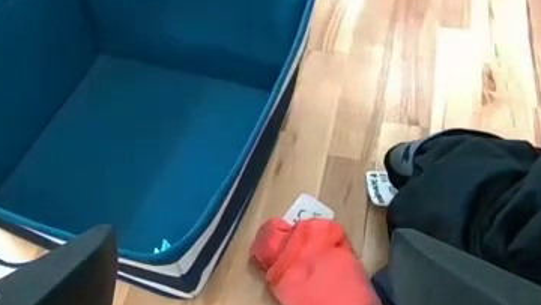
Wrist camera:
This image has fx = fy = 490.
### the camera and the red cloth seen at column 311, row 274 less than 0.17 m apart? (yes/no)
No

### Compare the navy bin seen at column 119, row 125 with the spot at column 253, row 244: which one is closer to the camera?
The spot at column 253, row 244

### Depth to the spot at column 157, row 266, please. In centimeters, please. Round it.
28 cm

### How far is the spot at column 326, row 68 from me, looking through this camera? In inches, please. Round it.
22 in

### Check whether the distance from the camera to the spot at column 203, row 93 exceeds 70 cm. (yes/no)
No

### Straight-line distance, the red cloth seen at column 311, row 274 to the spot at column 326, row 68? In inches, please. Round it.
10 in

